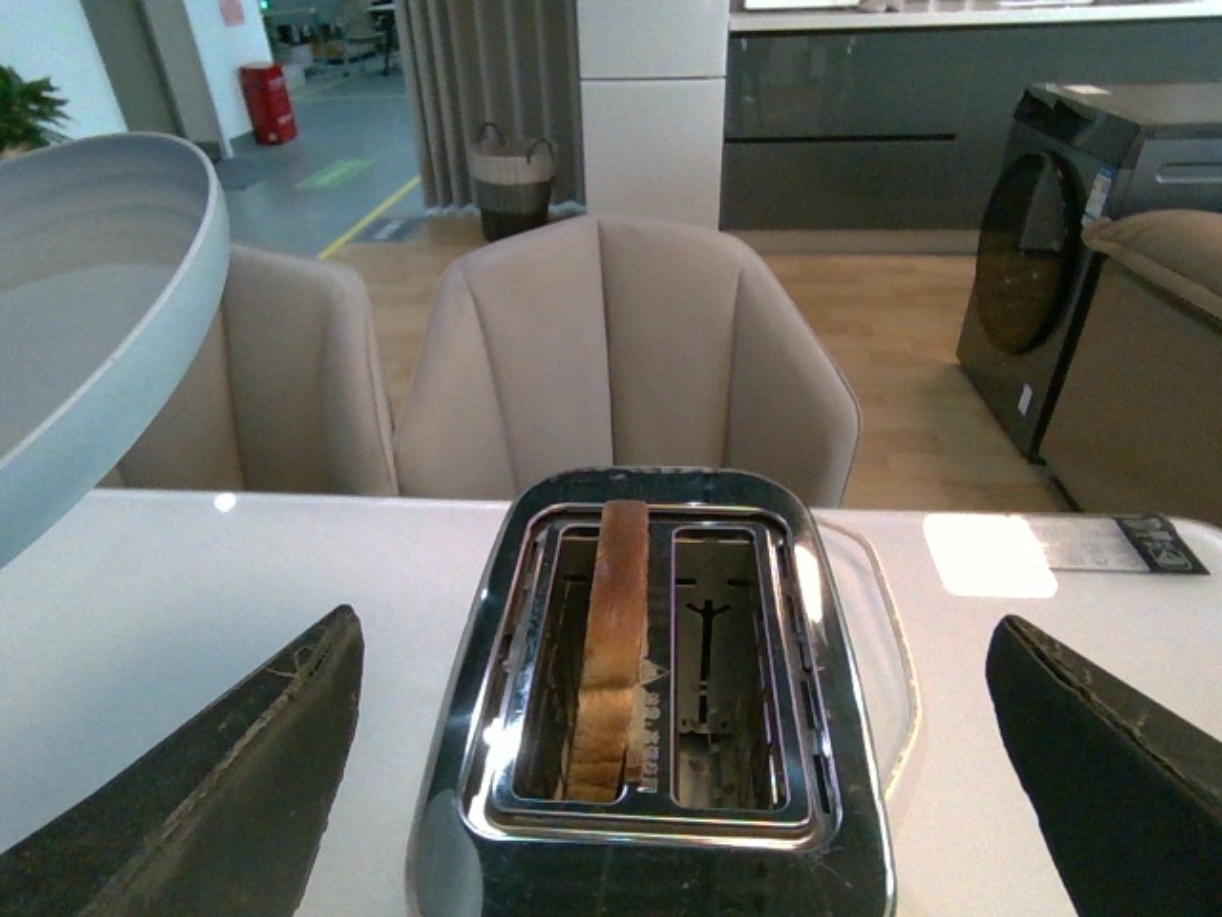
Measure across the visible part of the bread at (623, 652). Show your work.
True span ≈ 2.0 cm
Opposite edges: (585, 647), (644, 655)
Span in the image = √((644 − 585)² + (655 − 647)²) = 60 px
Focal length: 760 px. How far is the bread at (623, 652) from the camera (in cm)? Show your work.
Depth = focal length × true span / span in the image = 760 × 2.0 / 60 = 25.3 cm
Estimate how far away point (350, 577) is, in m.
0.632
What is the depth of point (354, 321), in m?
0.781
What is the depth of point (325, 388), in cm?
78.0
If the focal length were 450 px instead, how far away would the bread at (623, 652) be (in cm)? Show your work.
Depth = focal length × true span / span in the image = 450 × 2.0 / 60 = 15.0 cm
